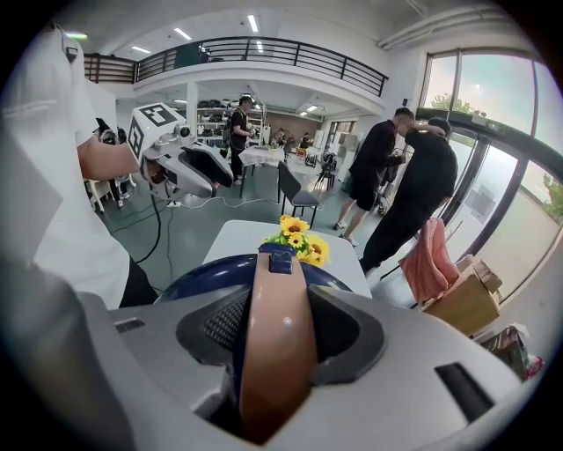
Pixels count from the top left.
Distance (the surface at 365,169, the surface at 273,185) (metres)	1.95
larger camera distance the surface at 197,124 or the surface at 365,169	surface at 197,124
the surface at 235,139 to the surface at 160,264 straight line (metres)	2.12
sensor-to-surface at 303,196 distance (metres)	1.71
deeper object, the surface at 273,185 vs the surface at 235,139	surface at 273,185
